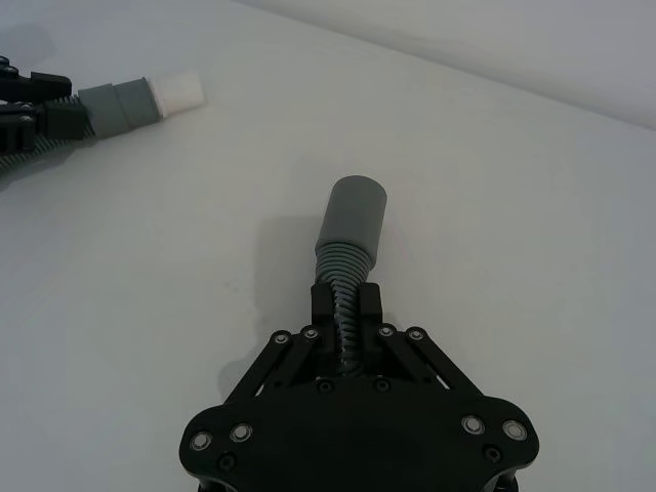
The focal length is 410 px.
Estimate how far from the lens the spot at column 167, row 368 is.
18.7 cm
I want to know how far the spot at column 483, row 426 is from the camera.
10.3 cm
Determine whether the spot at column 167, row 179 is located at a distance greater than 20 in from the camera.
no
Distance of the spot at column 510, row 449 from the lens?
9.7 cm
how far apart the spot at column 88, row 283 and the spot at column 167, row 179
8.2 cm
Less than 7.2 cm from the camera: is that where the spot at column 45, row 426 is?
no
